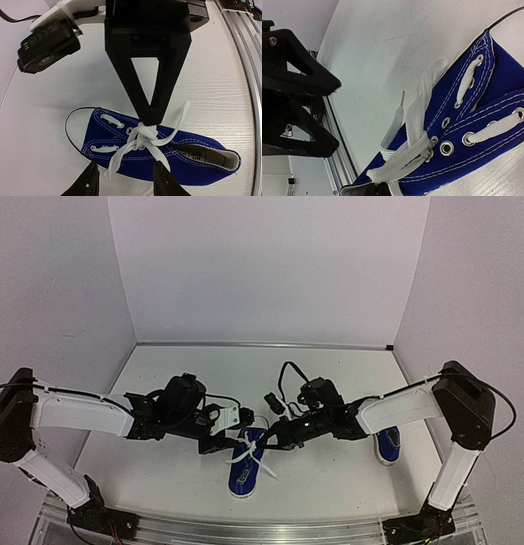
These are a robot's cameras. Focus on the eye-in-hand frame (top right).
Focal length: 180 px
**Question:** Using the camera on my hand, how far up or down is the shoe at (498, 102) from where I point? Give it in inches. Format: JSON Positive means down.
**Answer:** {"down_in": -1.8}

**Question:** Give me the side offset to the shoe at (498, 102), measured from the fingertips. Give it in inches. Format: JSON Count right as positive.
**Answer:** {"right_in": 2.6}

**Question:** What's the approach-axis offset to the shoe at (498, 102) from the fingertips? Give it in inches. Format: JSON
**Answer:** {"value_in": 0.6}

